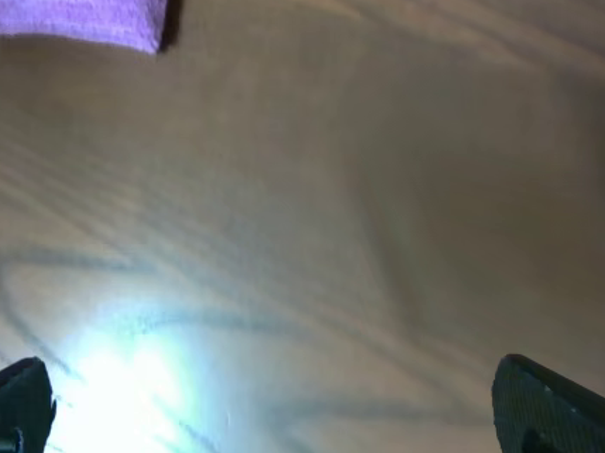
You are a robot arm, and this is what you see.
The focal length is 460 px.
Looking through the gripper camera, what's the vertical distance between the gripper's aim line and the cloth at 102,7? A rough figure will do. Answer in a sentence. To line the gripper up with the cloth at 102,7 in its own frame, it must move 0.08 meters up.
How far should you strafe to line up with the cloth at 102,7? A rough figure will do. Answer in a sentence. Compared with the fingertips, the cloth at 102,7 sits off to the side by 0.09 meters left.
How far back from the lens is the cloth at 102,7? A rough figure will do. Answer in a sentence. From the viewpoint of this photo, the cloth at 102,7 is 0.26 meters away.
